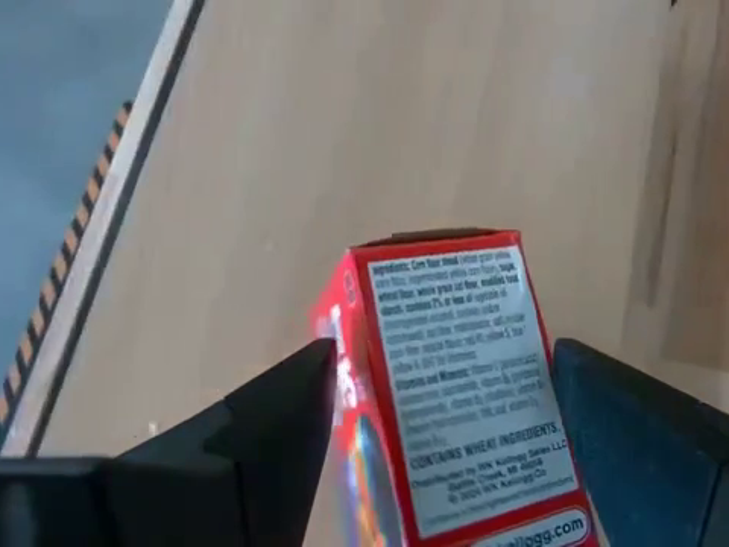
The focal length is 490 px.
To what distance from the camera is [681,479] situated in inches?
2.43

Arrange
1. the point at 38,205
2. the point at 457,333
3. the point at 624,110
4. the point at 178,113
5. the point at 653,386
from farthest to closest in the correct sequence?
the point at 38,205 > the point at 178,113 > the point at 624,110 > the point at 457,333 > the point at 653,386

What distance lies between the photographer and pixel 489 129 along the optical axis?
19.0cm

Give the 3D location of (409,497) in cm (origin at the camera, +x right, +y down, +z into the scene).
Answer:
(0.8, 4.1, 8.9)

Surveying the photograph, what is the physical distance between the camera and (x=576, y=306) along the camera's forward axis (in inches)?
6.79

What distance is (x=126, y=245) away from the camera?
7.77 inches

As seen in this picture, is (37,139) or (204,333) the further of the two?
(37,139)

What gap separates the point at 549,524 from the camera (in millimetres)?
92

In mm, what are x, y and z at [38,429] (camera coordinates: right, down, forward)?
(-118, 57, 188)

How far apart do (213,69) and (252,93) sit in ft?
0.068

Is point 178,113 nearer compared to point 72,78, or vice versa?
point 178,113

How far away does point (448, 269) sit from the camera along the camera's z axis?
104mm

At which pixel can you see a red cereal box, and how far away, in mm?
(448, 379), 97 mm

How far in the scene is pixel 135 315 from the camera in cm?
19.1

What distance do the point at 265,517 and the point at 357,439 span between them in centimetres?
4.0

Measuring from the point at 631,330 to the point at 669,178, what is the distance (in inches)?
2.99

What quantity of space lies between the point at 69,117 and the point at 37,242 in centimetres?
32.0

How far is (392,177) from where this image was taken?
191mm
